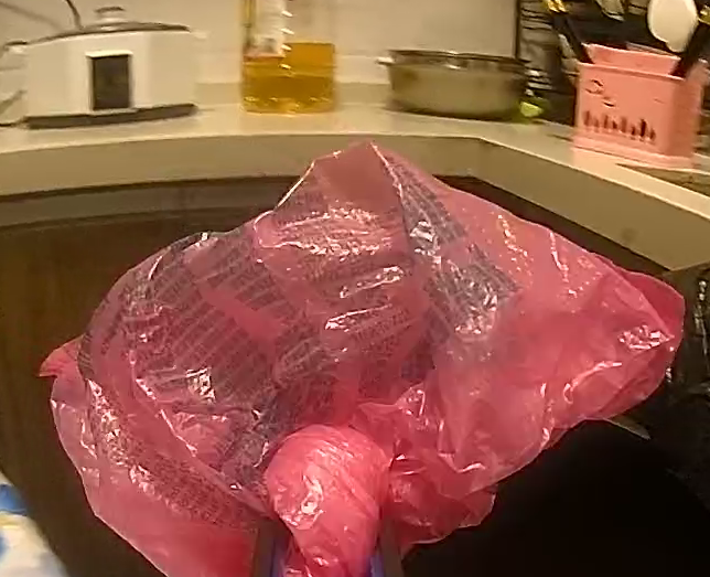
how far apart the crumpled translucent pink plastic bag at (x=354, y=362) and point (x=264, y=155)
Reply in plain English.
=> Straight-line distance, the crumpled translucent pink plastic bag at (x=354, y=362) to point (x=264, y=155): 64.4 centimeters.
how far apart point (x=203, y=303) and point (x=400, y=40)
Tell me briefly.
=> Straight-line distance, point (x=203, y=303) to point (x=400, y=40): 127.8 centimeters.
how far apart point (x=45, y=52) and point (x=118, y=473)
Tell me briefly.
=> Straight-line distance, point (x=45, y=52) to point (x=118, y=473): 93.7 centimeters.
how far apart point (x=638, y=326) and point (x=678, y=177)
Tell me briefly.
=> Straight-line distance, point (x=638, y=326) to point (x=678, y=177): 69.7 centimeters.
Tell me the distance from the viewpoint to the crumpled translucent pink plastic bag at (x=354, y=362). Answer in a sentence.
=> In camera coordinates, the crumpled translucent pink plastic bag at (x=354, y=362) has a depth of 12.2 centimeters.
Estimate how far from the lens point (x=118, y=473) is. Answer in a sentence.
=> The camera sees point (x=118, y=473) at a depth of 12.1 centimeters.
